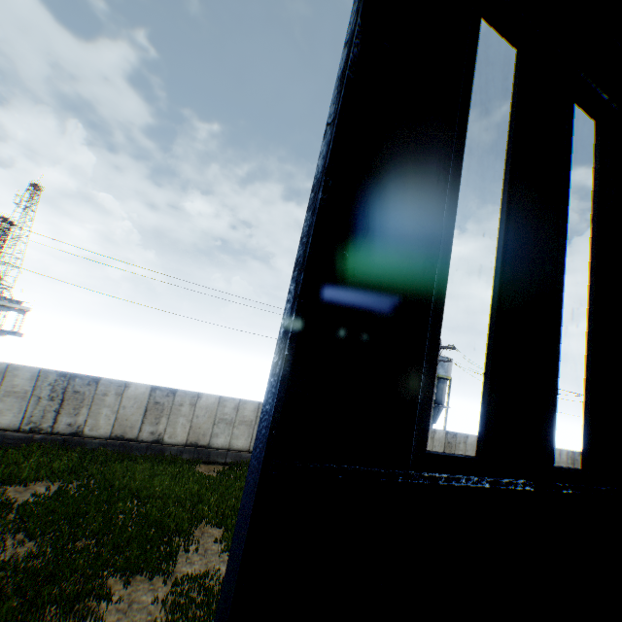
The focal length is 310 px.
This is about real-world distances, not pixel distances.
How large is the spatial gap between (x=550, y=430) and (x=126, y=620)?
9692 millimetres

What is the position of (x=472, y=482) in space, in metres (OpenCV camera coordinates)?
(1.21, 1.28, 2.32)

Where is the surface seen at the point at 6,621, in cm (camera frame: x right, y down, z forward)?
(-607, 618, 619)

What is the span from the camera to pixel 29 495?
11109 millimetres

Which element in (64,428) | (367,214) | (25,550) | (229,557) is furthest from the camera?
(64,428)

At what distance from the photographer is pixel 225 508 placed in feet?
40.9

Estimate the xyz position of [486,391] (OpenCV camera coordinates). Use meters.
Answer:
(1.48, 0.67, 2.62)

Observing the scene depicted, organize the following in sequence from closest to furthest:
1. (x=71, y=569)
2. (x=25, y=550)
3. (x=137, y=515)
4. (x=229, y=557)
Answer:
(x=229, y=557) → (x=71, y=569) → (x=25, y=550) → (x=137, y=515)

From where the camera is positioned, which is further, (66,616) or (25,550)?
(25,550)

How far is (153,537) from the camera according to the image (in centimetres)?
987

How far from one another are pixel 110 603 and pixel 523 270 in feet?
36.0

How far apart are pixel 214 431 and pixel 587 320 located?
716 inches

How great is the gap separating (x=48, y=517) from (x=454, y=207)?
1415cm

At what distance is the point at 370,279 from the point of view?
7.07ft

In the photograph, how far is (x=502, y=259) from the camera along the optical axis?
2807mm

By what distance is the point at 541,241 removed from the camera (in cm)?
305

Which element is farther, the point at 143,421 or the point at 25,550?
the point at 143,421

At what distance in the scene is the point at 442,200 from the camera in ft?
8.26

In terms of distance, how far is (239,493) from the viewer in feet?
47.0

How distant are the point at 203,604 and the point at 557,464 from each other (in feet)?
120

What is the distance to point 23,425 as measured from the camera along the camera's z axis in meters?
14.5

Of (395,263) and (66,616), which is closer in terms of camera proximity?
(395,263)

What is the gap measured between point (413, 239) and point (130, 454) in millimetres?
18822
